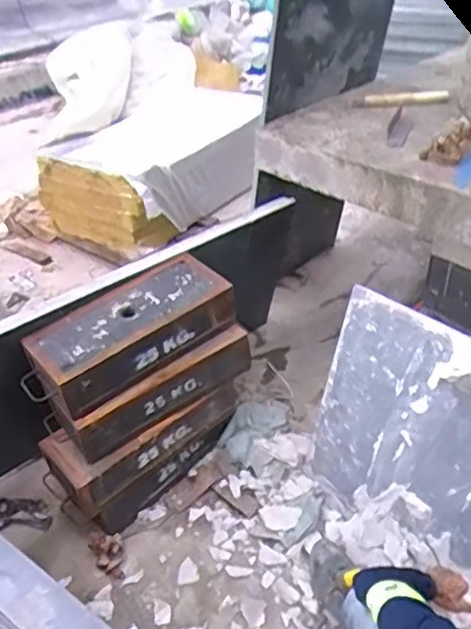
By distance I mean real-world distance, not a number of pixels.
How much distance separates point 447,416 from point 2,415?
1.122 metres

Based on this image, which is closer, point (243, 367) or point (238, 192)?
point (243, 367)

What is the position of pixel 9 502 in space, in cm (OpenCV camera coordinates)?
(-62.9, 52.4, 170.5)

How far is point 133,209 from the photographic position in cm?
245.1

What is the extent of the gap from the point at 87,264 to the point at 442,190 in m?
1.695

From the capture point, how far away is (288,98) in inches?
69.93

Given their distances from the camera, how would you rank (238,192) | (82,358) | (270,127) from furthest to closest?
(238,192) → (270,127) → (82,358)

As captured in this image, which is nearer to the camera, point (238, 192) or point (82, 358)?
point (82, 358)

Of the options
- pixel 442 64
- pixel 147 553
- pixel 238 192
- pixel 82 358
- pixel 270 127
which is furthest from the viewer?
pixel 238 192

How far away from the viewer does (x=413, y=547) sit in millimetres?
1480

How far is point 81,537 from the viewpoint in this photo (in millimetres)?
1614

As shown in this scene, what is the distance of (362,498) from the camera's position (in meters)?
1.576

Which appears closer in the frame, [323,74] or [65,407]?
[65,407]

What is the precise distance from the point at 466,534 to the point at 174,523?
74.8 centimetres

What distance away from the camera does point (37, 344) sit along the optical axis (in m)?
1.460

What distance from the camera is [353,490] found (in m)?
1.601

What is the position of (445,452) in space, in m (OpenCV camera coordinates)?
(0.485, 0.319, 1.387)

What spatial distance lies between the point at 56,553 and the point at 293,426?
0.756 m

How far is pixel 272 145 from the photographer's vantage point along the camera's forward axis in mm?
1768

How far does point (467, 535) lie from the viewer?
138.5 cm

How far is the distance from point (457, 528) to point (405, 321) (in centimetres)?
50.1

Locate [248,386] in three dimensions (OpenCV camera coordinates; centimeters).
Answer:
(4.2, 23.3, 196.5)

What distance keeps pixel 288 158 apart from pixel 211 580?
115.1 centimetres
